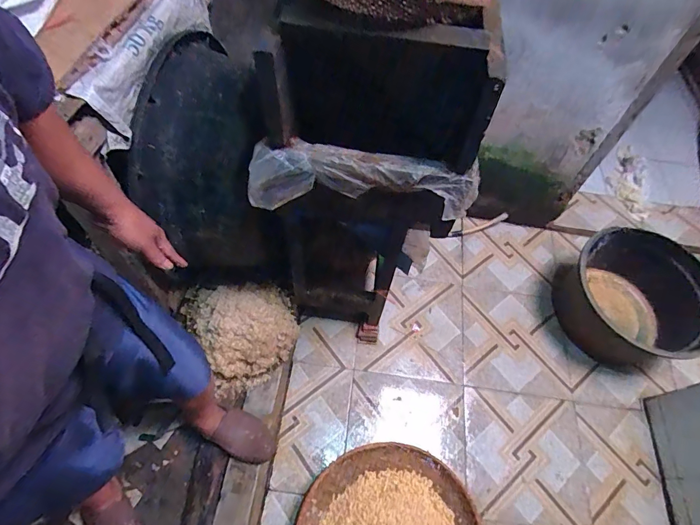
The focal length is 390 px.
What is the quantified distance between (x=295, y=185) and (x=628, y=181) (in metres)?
1.765

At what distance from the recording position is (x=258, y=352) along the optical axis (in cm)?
121.9

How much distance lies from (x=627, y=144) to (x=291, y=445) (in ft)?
7.187

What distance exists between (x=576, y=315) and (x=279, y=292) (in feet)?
3.726

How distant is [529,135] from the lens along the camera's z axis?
4.571ft

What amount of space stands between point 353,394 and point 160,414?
0.614 m

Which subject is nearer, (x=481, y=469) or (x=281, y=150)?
(x=281, y=150)

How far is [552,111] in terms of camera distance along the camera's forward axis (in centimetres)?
131.6

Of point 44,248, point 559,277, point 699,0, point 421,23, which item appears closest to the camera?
point 44,248

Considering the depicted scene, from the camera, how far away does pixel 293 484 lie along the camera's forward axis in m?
1.229

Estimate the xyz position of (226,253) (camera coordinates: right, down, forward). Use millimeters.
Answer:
(-338, -25, 1078)

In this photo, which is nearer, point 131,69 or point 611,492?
point 131,69

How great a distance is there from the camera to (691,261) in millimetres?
1404

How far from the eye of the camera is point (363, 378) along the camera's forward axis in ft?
4.649

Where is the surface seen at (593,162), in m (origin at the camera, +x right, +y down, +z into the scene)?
(0.896, -0.370, 1.447)

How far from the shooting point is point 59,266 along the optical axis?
0.337m

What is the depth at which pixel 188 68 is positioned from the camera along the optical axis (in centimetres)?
95.3

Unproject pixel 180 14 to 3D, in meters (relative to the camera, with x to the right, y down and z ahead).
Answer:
(-0.415, -0.608, 0.963)

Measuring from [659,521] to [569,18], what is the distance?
1.584m

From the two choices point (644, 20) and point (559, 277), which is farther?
point (559, 277)

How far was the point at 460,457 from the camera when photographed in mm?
1369

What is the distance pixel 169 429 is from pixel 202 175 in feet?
2.479

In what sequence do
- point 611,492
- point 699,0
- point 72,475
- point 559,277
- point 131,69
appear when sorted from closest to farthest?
1. point 72,475
2. point 131,69
3. point 699,0
4. point 611,492
5. point 559,277
